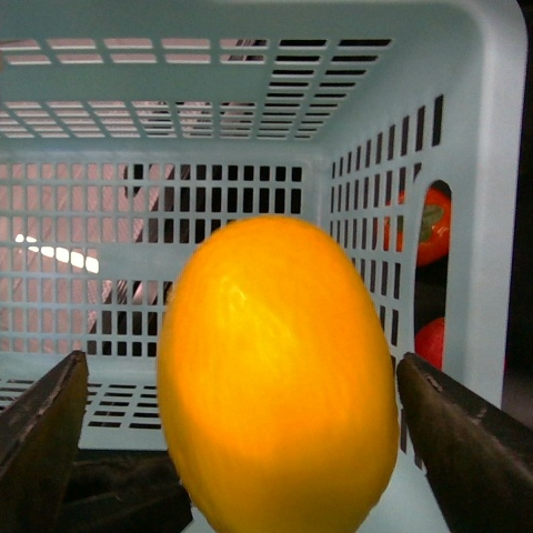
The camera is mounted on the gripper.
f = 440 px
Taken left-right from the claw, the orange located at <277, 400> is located 0.6 centimeters right.
